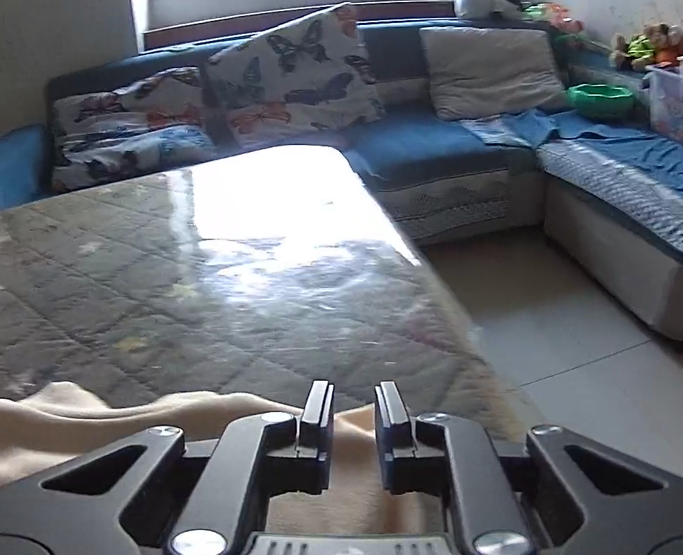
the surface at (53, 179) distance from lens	1.6 m
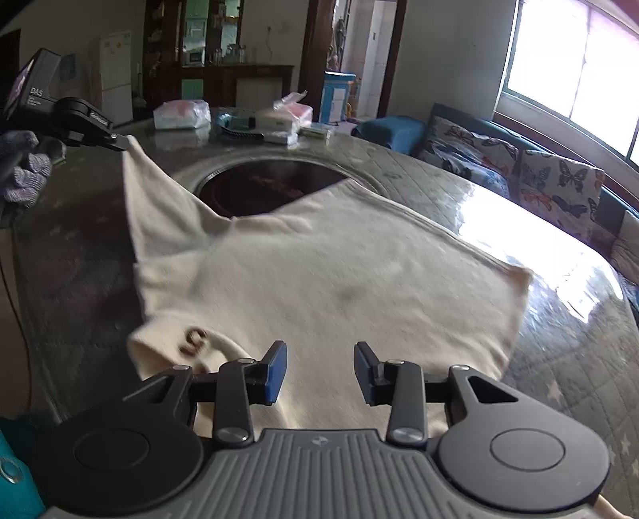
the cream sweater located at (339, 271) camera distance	0.3 m
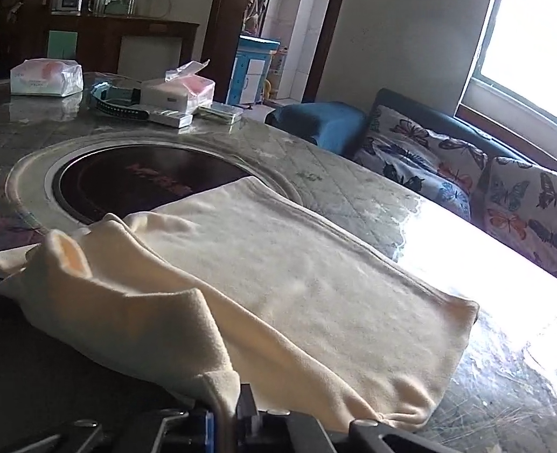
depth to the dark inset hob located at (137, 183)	0.4 m
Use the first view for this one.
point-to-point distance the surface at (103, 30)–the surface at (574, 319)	2.1 m
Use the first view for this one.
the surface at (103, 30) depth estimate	1.8 m
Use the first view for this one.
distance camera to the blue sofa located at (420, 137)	1.7 m
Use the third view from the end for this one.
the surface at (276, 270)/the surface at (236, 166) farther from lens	the surface at (236, 166)
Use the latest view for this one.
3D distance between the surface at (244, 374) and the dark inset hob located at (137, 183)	0.3 m
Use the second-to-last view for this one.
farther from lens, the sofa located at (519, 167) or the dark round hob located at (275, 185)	the sofa
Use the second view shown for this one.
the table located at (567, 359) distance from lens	0.2 m
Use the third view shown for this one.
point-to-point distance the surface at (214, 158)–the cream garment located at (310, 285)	0.3 m
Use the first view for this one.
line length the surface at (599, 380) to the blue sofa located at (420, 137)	1.0 m
